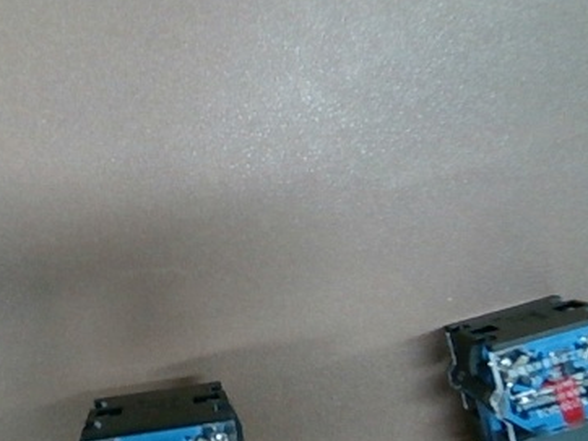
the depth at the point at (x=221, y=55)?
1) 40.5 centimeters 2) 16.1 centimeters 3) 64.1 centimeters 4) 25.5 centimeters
2
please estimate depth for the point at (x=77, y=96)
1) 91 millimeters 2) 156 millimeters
2
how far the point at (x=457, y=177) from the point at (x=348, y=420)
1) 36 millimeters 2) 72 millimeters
2
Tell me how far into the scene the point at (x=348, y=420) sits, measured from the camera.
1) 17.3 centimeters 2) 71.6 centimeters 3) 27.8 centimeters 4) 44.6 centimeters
1
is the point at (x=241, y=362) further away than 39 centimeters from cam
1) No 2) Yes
1
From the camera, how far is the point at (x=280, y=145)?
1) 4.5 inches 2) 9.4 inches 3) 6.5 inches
3
